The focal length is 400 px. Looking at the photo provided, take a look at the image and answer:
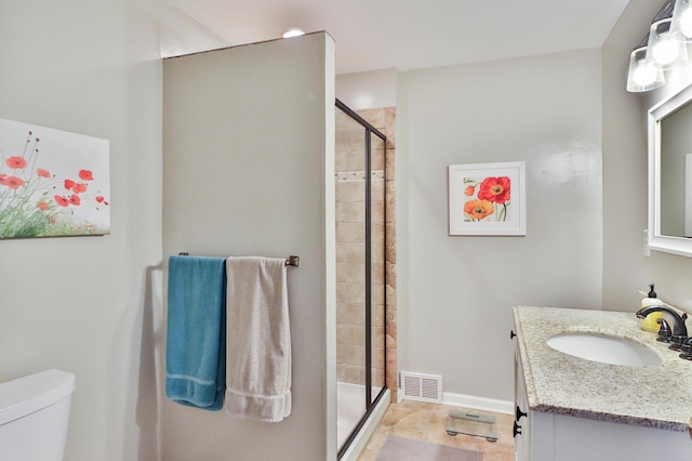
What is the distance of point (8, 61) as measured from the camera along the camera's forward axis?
50.8 inches

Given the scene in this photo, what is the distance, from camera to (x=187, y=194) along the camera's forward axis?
6.23ft

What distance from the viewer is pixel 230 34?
2.35 metres

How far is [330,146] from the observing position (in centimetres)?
171

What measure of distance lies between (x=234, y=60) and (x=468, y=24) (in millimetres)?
1358

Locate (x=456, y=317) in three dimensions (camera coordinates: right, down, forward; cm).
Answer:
(80, 63, 288)

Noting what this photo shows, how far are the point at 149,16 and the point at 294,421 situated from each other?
1952 mm

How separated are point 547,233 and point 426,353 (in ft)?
3.97

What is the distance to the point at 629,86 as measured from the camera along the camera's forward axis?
6.10 ft

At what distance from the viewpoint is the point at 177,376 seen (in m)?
1.78

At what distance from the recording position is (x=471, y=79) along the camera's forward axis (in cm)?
281

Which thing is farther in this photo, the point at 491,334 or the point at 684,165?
the point at 491,334

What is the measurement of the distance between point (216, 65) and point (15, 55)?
74 centimetres

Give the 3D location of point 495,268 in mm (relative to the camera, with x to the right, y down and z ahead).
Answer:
(1053, 270, 2789)

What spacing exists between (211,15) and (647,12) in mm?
2160

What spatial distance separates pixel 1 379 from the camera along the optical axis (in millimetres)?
1269

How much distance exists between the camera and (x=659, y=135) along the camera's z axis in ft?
5.87

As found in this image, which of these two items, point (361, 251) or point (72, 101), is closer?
point (72, 101)

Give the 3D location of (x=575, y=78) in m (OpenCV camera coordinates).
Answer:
(1.51, -1.00, 2.60)

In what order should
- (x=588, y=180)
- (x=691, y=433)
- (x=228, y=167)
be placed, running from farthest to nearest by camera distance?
(x=588, y=180) > (x=228, y=167) > (x=691, y=433)

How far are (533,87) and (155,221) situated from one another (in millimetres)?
2503

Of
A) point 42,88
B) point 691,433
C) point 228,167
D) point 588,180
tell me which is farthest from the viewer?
point 588,180

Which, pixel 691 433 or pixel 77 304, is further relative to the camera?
pixel 77 304
